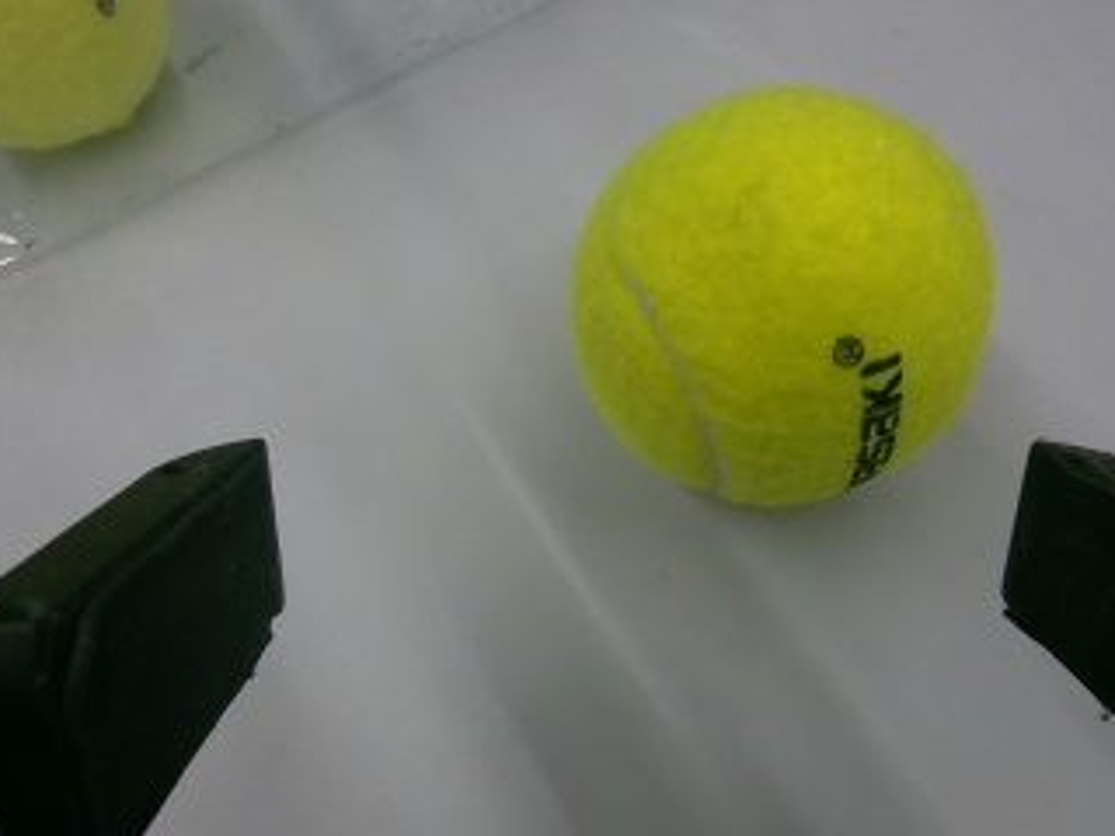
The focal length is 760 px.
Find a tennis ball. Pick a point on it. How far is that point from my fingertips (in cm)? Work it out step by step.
Where the fingertips would meet: pixel (637, 461), depth ≈ 11.2 cm
Tennis ball: pixel (785, 259), depth ≈ 9.4 cm
Ahead = object depth - fingertip depth = 9.4 - 11.2 = -1.8 cm
Right of the fingertips ≈ 1.7 cm
Down from the fingertips ≈ -2.6 cm
Distance = √(ahead² + right² + down²) = √((-1.8)² + 1.7² + (-2.6)²) = 3.6 cm
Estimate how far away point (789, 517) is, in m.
0.145
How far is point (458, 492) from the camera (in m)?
0.150
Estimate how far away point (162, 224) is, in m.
0.177
